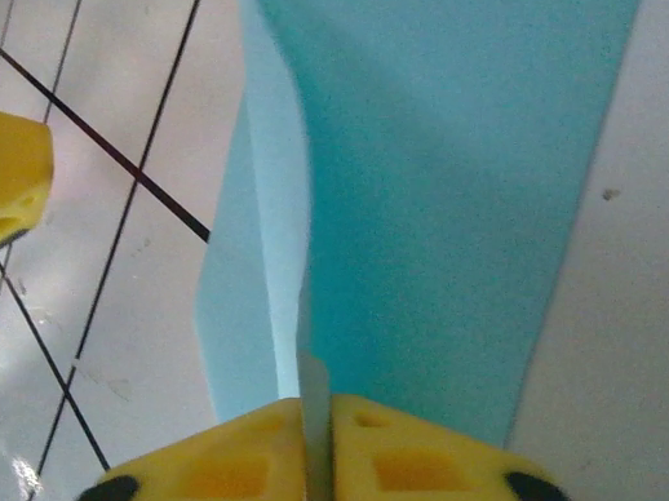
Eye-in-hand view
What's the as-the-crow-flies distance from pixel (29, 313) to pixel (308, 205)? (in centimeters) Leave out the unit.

18.9

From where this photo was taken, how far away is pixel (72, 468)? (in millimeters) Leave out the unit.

203

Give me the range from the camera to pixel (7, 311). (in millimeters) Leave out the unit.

260

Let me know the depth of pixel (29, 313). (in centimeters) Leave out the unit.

24.2

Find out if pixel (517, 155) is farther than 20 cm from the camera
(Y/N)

N.

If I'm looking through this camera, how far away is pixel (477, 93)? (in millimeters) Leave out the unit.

104

